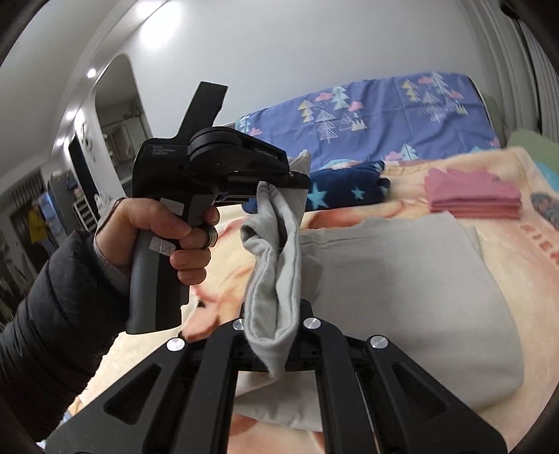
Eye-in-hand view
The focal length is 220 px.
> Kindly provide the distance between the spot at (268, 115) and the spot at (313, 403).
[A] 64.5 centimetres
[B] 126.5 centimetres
[B]
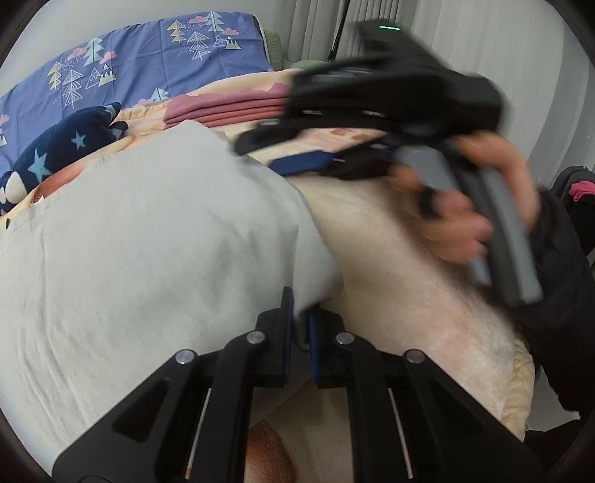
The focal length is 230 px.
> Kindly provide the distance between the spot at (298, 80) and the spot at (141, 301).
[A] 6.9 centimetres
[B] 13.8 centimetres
[B]
